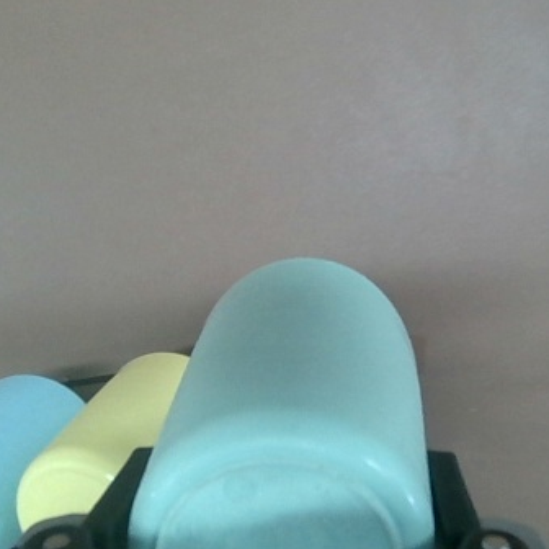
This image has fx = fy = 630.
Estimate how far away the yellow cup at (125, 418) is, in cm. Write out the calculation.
True size ≈ 10.0 cm
Edge pixels: (22, 528), (183, 357)
Apparent size = sqrt((183 - 22)^2 + (528 - 357)^2) = 235 px
Depth = focal length * true size / apparent size = 630 * 10.0 / 235 = 26.8 cm
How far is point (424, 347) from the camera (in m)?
0.385
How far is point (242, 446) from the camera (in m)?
0.111
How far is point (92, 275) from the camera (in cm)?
39.9
